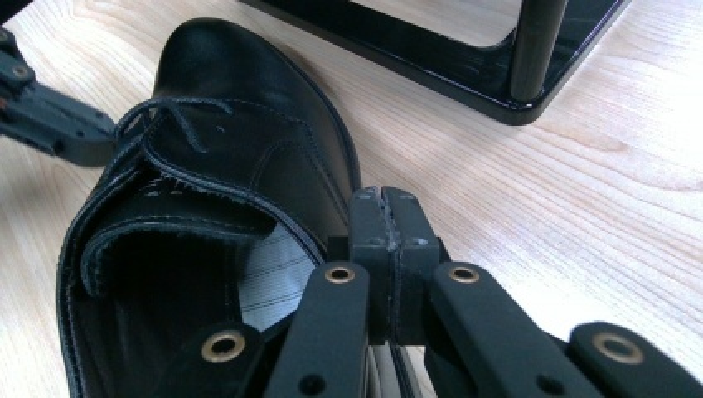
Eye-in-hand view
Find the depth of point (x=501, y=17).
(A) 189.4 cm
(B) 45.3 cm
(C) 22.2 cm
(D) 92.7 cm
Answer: (C) 22.2 cm
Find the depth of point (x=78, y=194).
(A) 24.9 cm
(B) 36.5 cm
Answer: (A) 24.9 cm
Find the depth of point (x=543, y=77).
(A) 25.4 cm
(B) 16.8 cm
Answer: (B) 16.8 cm
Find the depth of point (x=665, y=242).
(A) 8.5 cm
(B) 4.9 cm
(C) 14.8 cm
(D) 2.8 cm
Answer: (C) 14.8 cm
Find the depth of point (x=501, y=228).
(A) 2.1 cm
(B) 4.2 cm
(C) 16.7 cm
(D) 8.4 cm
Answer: (C) 16.7 cm
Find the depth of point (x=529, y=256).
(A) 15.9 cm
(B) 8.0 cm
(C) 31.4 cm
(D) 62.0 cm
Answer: (A) 15.9 cm
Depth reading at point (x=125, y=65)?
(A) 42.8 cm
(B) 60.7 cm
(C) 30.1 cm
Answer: (C) 30.1 cm
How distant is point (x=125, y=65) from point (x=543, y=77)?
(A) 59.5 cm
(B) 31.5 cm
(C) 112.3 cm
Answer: (B) 31.5 cm
